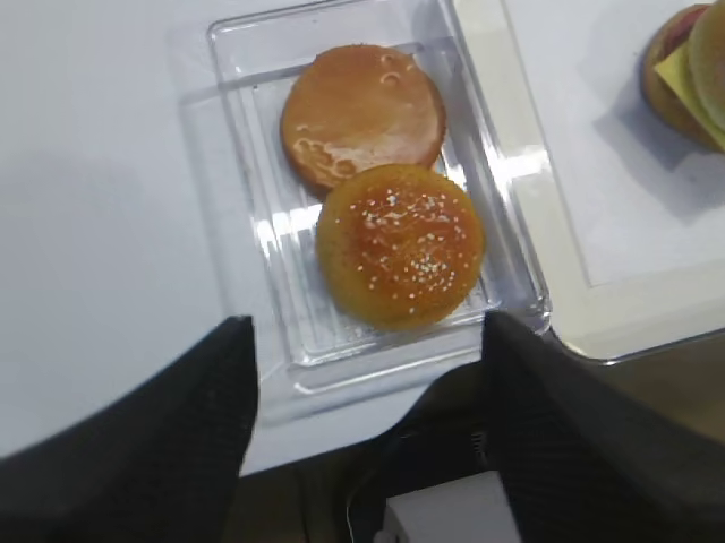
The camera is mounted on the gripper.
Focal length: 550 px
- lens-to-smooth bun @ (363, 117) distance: 32.0 cm
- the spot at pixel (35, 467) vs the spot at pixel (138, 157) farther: The spot at pixel (138, 157)
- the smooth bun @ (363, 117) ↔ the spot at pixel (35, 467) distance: 27.8 cm
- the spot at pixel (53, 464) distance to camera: 6.3 cm
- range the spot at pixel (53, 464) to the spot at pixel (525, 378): 6.9 cm
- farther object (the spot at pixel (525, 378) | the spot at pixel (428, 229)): The spot at pixel (428, 229)
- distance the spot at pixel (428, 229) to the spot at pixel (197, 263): 13.6 cm
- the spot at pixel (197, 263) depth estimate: 32.1 cm
